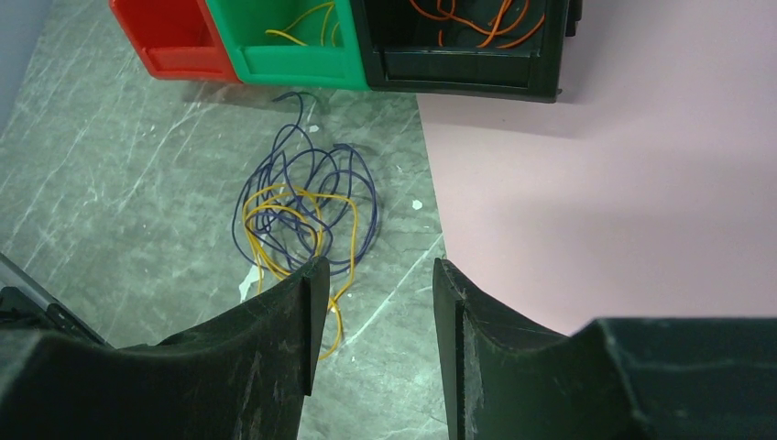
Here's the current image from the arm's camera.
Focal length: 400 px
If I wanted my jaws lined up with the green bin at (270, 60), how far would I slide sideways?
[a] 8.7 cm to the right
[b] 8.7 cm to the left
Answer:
b
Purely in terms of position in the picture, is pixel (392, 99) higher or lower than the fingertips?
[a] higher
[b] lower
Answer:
a
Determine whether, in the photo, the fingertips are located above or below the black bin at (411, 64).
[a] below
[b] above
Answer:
a
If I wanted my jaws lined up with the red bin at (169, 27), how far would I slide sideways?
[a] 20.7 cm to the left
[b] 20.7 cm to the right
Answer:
a
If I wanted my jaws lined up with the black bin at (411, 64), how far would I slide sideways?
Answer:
1.5 cm to the right
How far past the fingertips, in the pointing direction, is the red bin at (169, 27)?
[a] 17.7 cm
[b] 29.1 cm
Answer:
b
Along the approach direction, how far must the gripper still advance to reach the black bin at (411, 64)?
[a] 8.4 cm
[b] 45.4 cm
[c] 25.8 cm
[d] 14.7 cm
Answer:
d
